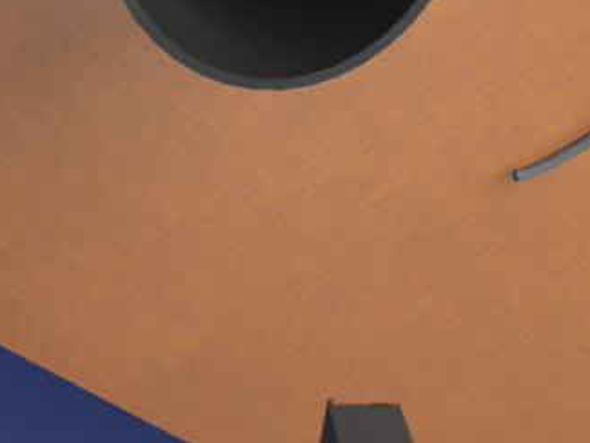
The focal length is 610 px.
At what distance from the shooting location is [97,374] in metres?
0.313

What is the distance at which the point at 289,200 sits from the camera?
0.268 meters

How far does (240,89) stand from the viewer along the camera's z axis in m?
0.236

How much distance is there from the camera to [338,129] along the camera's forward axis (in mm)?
252

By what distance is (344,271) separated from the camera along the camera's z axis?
29.4 cm

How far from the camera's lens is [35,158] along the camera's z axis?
239 millimetres

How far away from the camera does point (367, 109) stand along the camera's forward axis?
0.249m
